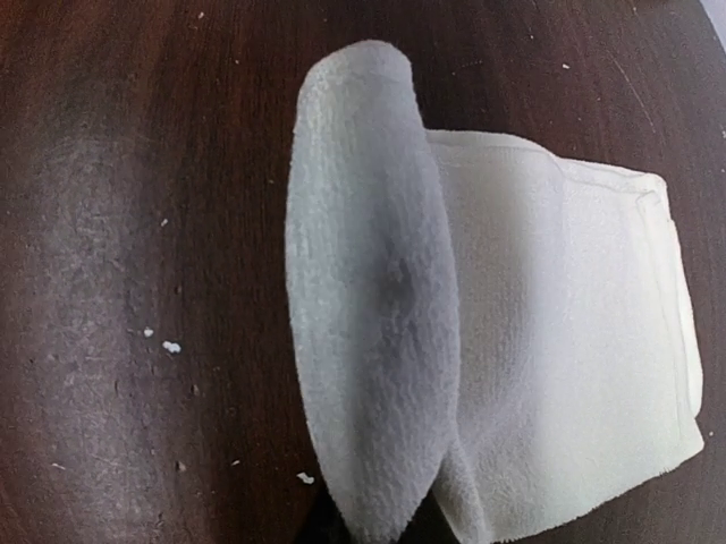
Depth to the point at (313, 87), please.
2.5 inches
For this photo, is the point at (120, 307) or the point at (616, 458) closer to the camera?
the point at (120, 307)
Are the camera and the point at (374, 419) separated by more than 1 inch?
yes
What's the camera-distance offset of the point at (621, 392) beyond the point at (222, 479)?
1.7 inches
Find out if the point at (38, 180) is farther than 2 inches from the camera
yes
